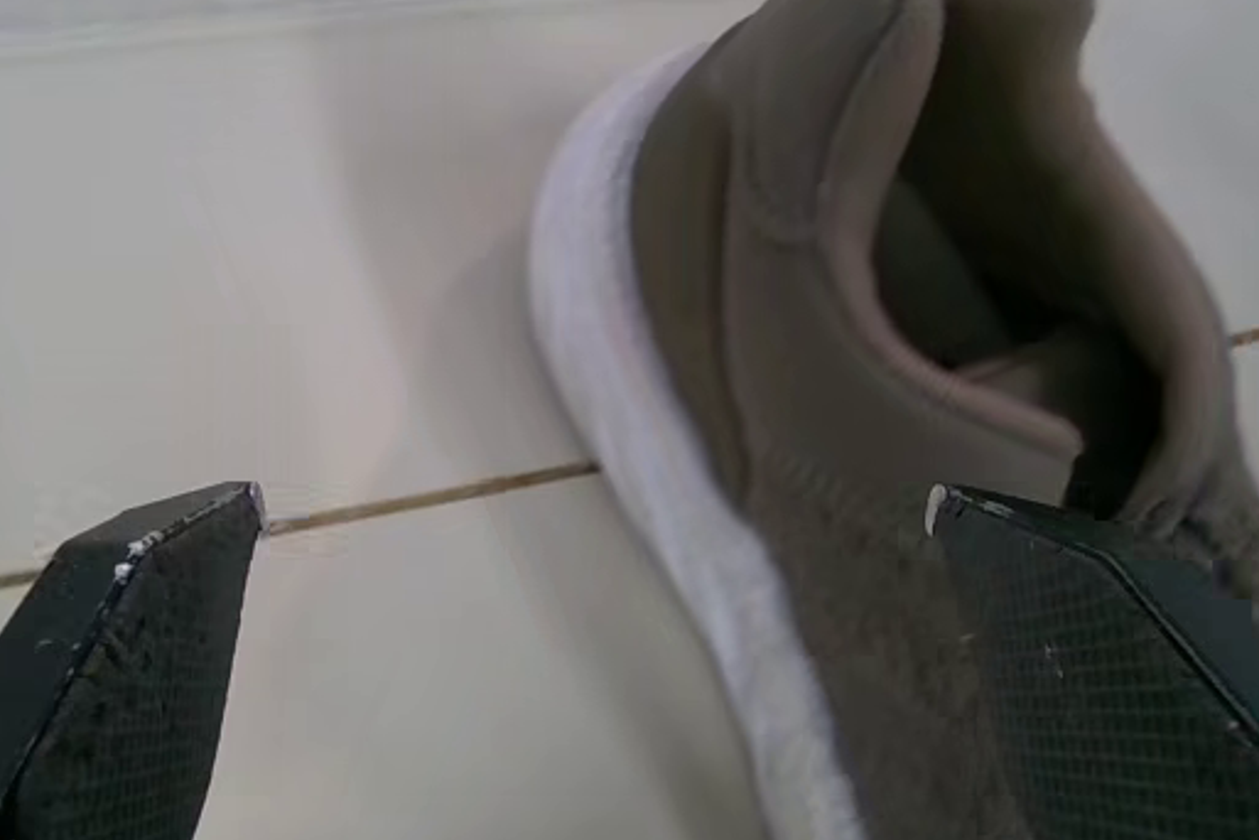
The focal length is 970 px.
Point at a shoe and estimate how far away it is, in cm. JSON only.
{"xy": [857, 264], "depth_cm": 13.2}
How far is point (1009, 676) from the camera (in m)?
0.087
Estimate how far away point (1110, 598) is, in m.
0.072
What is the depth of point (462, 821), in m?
0.178
